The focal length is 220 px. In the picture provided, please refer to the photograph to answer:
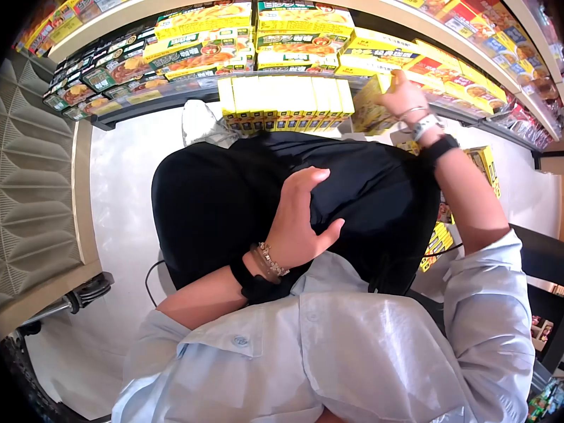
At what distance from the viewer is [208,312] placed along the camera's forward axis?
0.241 meters

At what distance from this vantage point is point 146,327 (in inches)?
8.64

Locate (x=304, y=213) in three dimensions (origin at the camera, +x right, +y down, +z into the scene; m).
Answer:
(0.026, 0.003, 0.247)

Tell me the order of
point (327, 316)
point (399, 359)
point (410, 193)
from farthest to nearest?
point (410, 193), point (327, 316), point (399, 359)

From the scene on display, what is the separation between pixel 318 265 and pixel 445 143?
291 millimetres

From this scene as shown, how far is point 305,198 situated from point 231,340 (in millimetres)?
167

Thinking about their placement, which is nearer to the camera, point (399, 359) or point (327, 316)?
point (399, 359)

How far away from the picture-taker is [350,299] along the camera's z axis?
209 mm

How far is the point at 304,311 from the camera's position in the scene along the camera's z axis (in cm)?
20.9

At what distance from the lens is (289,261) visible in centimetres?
26.5

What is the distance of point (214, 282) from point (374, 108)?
0.388 meters

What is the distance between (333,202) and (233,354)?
30.3 cm

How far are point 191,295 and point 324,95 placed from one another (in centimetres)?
39.2

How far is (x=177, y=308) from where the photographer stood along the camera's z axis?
24.8 centimetres

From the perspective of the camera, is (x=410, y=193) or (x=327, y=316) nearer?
(x=327, y=316)

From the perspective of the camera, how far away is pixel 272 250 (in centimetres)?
26.6

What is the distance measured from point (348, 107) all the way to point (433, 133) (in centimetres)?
18.1

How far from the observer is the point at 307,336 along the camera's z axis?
18.8 cm

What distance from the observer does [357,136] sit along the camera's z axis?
51.8 cm

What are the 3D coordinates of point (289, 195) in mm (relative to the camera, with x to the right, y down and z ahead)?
(9, -18, 254)

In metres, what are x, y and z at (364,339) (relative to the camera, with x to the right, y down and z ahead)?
(0.072, 0.117, 0.161)

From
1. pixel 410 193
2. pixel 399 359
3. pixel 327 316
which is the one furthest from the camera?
pixel 410 193
